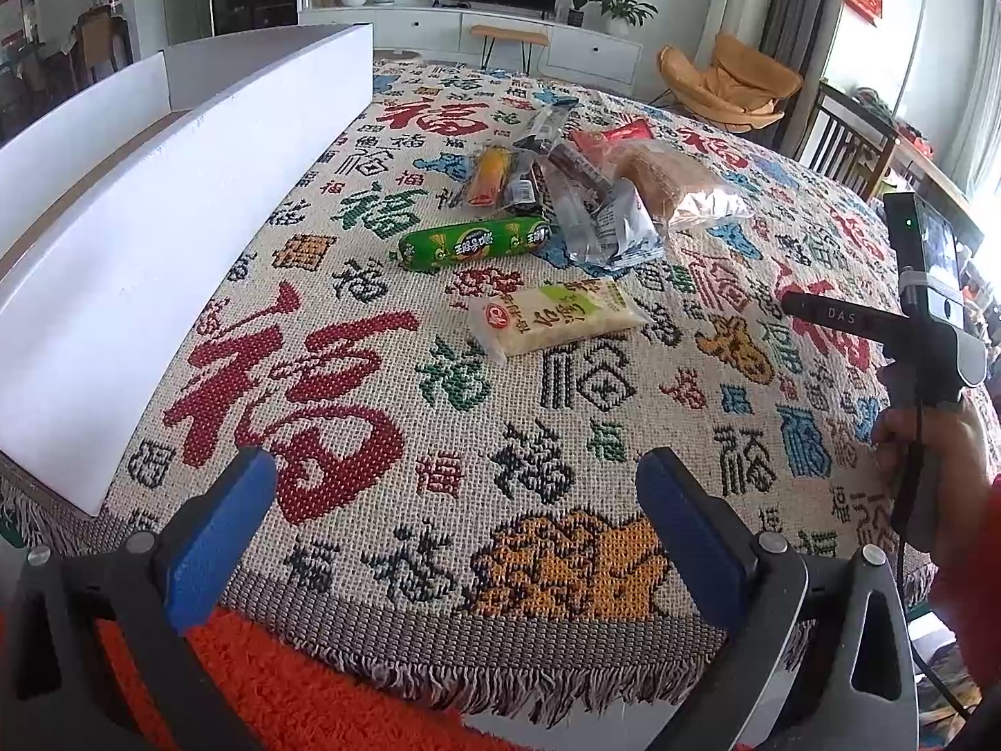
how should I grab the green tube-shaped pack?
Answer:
Grip gently across its middle
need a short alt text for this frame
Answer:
Open gripper facing packaged snacks on a patterned tablecloth
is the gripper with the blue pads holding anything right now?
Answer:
No, it's open and empty
